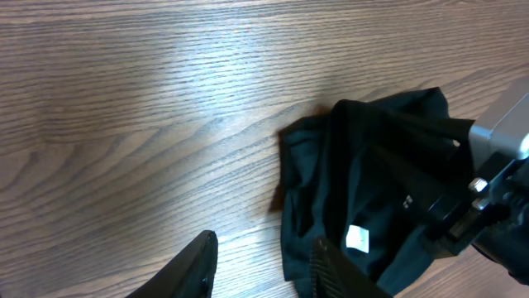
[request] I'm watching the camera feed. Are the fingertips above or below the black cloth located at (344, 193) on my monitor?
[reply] below
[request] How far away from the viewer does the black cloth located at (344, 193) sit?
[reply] ~254 millimeters
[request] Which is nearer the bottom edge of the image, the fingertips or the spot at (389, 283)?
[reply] the spot at (389, 283)
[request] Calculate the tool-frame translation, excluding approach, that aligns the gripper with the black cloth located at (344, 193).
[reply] right: 75 millimeters, then down: 77 millimeters
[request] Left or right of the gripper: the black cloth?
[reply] right
